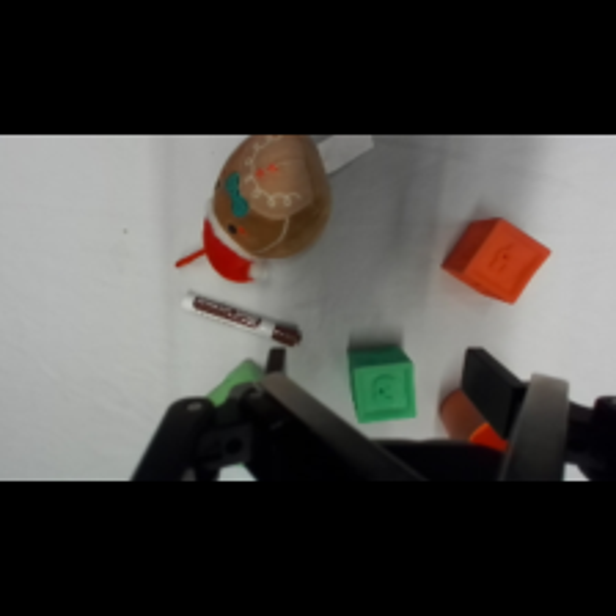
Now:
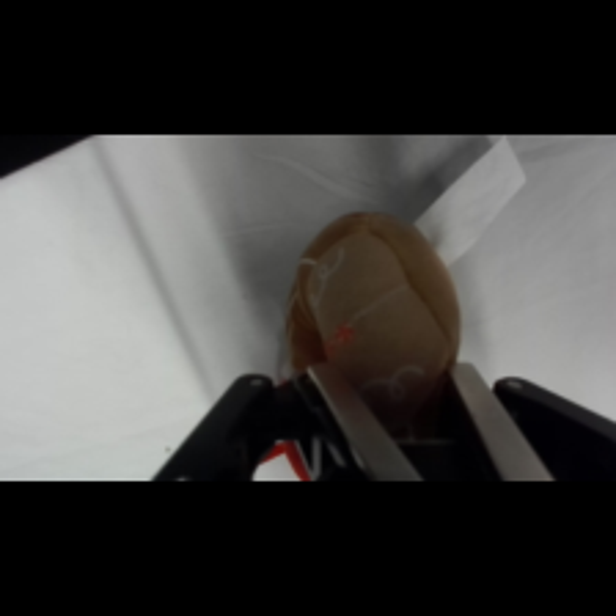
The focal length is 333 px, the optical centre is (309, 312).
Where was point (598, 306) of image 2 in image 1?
[396, 238]
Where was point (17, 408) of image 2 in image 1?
[40, 164]
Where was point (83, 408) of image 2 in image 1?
[84, 181]
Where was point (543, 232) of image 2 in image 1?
[381, 185]
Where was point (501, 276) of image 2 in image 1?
[354, 201]
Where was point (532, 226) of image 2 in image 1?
[376, 180]
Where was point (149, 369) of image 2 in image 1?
[138, 173]
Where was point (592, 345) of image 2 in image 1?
[387, 260]
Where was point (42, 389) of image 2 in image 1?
[63, 158]
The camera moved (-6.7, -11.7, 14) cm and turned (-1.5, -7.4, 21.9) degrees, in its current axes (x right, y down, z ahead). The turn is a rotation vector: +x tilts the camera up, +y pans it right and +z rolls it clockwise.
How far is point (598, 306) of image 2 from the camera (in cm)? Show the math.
In image 1: (396, 238)
Lens distortion: small
Without the rotation = (396, 238) rotated by (1.5, 7.4, -21.9) degrees = (406, 189)
Disparity in x = 406 - 598 = -192 px
Pixels from centre = 406 - 309 = 97 px
Depth = (focal length · move right - pixels from centre · move ahead) / disparity = (333 · (-6.7) - 97 · 14) / (-192) = (-2231.1 - 1358) / (-192) = -3589.1 / (-192) = 18.7 cm
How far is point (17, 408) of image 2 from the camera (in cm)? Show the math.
In image 1: (40, 164)
Lens distortion: small
Without the rotation = (40, 164) rotated by (1.5, 7.4, -21.9) degrees = (70, 262)
Disparity in y = 262 - 408 = -146 px
Pixels from centre = 262 - 312 = -50 px
Depth = (focal length · move down - pixels from centre · move ahead) / disparity = (333 · (-11.7) - (-50) · 14) / (-146) = (-3896.1 - (-700)) / (-146) = -3196.1 / (-146) = 21.9 cm
